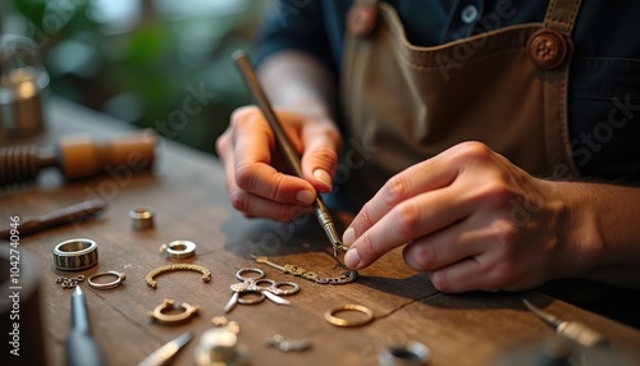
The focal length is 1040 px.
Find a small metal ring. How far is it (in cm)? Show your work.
Location: (173, 316)
Opposite edges: (147, 314), (199, 310)
Apparent size = sqrt((199 - 147)**2 + (314 - 310)**2) = 52 px
Actual size ~ 2.6 cm
Depth = focal length * actual size / apparent size = 1040 * 2.6 / 52 = 52.0 cm
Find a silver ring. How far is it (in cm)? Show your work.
Location: (76, 255)
Opposite edges: (54, 257), (96, 251)
Apparent size = sqrt((96 - 54)**2 + (257 - 251)**2) = 42 px
Actual size ~ 2.4 cm
Depth = focal length * actual size / apparent size = 1040 * 2.4 / 42 = 59.4 cm
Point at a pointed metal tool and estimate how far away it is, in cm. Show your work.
Location: (570, 328)
Opposite edges: (522, 301), (607, 344)
Apparent size = sqrt((607 - 522)**2 + (344 - 301)**2) = 95 px
Actual size ~ 4.5 cm
Depth = focal length * actual size / apparent size = 1040 * 4.5 / 95 = 49.3 cm
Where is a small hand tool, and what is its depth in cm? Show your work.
Location: (287, 146)
Opposite edges: (238, 51), (341, 248)
Apparent size = sqrt((341 - 238)**2 + (248 - 51)**2) = 222 px
Actual size ~ 14.1 cm
Depth = focal length * actual size / apparent size = 1040 * 14.1 / 222 = 66.1 cm
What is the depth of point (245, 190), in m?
0.636
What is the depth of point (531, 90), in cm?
64.6
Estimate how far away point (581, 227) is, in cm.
56.4
